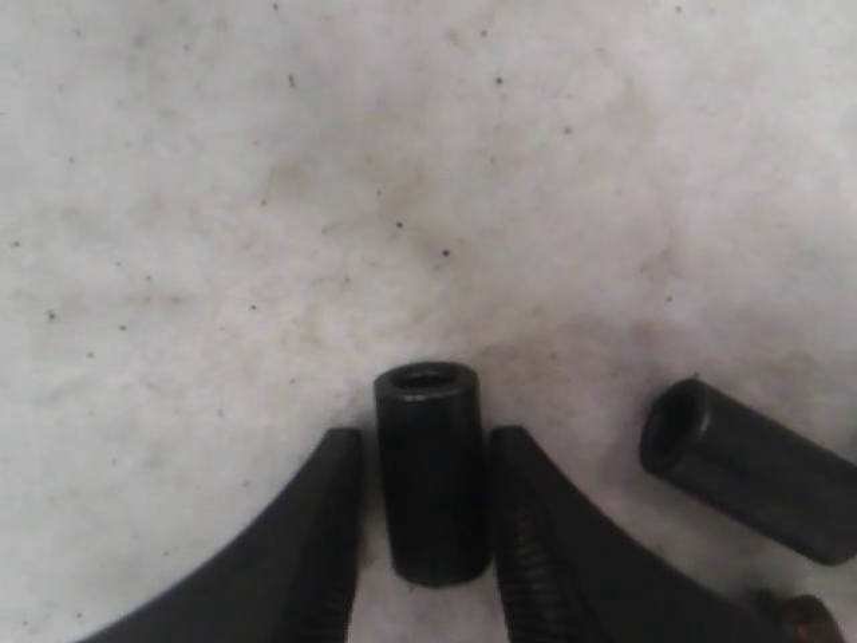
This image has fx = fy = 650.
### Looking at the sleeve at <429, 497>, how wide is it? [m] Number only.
0.017

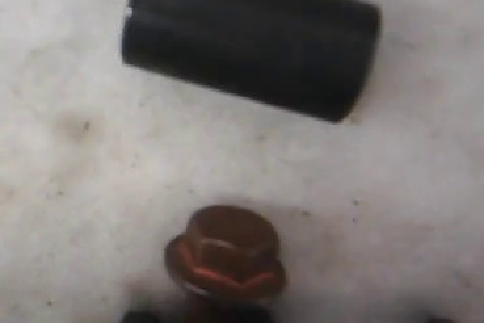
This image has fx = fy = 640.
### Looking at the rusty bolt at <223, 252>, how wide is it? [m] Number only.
0.019

